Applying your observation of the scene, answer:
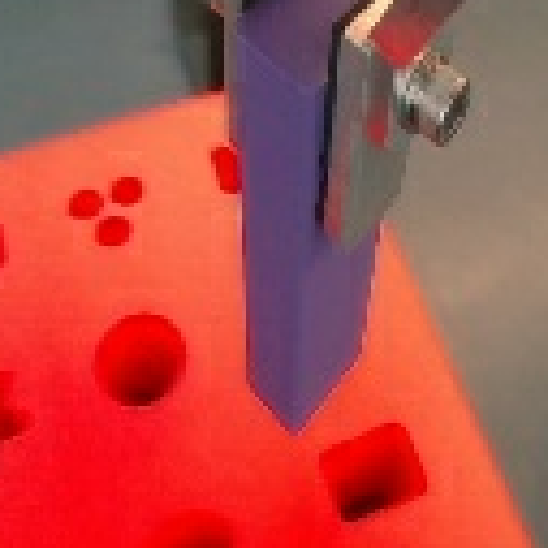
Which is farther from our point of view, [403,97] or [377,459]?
[377,459]

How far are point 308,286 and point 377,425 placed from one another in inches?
4.88

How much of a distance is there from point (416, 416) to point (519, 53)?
270 mm

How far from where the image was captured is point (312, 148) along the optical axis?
0.13 metres

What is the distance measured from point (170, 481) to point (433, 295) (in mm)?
171

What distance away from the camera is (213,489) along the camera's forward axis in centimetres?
25.2

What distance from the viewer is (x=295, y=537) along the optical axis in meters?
0.24

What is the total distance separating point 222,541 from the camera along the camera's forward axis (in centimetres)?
25.7

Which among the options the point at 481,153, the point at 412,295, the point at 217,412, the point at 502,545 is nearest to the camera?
the point at 502,545

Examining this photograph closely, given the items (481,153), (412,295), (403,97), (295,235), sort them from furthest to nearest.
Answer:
(481,153) → (412,295) → (295,235) → (403,97)

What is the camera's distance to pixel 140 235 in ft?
1.02

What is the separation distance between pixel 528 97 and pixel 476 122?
0.04 m

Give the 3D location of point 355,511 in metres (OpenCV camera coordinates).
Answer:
(0.036, 0.078, 0.294)

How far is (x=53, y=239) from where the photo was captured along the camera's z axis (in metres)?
0.31

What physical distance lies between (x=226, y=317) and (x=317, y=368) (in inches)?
4.43

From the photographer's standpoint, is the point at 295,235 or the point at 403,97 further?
the point at 295,235

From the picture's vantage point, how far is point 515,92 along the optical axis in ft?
1.45

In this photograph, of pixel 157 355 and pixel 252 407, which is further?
pixel 157 355

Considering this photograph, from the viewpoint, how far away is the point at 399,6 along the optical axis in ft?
0.37

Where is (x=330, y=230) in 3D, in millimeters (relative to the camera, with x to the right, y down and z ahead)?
(11, -6, 136)

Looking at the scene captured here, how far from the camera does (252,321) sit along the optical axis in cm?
17.9

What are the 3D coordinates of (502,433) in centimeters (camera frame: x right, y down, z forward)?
(10.9, 5.7, 32.2)
